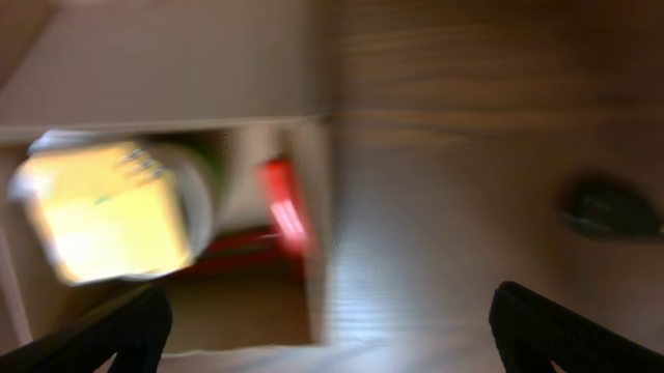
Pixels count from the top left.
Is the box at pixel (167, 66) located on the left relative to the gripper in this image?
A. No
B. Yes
B.
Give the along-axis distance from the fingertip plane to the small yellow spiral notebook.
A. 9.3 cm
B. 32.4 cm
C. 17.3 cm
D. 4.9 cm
A.
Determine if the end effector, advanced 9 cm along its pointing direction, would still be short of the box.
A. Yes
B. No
A.
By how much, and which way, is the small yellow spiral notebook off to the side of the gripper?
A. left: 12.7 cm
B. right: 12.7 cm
A.
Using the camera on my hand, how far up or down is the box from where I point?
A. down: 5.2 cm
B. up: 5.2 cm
B.
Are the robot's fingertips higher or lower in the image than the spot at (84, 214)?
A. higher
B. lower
B.
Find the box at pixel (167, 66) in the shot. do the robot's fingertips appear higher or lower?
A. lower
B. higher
A.
